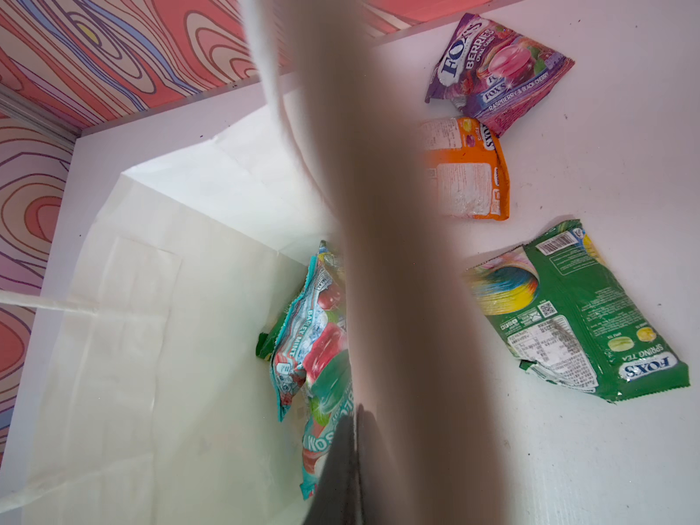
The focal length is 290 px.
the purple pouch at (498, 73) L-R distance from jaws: Right: 17.7 centimeters
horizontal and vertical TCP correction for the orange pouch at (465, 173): Right: 13.7 centimeters; up: 1.9 centimeters
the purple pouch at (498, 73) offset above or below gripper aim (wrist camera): Up: 11.7 centimeters
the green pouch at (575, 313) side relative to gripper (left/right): Right
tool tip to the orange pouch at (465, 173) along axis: 28.5 centimeters
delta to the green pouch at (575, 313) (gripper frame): Right: 21.3 centimeters; down: 7.7 centimeters; forward: 16.0 centimeters
